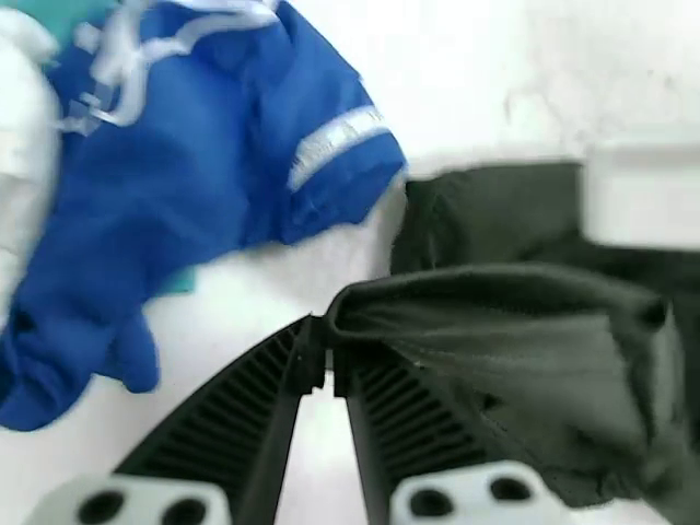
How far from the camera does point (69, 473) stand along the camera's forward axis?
262mm

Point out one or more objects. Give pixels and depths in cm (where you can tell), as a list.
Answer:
- blue shirt (164, 186): 18.1 cm
- teal cloth (55, 9)

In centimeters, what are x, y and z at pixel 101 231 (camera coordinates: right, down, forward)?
(-9.2, -1.1, 18.4)

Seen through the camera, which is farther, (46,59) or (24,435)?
(24,435)

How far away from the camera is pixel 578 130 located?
8.88 inches

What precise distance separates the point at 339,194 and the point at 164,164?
0.075 meters

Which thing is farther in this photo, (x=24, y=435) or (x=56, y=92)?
(x=24, y=435)

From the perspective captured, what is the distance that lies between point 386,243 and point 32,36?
0.179 m

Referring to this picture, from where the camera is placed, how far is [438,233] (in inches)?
8.31

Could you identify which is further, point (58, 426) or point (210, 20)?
point (58, 426)

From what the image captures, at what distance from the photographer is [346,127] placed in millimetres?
218

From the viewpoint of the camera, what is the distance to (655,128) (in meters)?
0.222

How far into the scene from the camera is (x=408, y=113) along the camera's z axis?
234mm

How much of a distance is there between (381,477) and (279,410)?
2.8 centimetres

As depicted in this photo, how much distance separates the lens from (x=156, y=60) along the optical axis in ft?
0.599

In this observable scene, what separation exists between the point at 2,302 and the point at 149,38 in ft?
0.452

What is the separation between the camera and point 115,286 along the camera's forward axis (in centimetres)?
18.9

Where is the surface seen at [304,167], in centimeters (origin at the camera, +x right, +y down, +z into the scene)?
(-2.0, -4.2, 21.9)
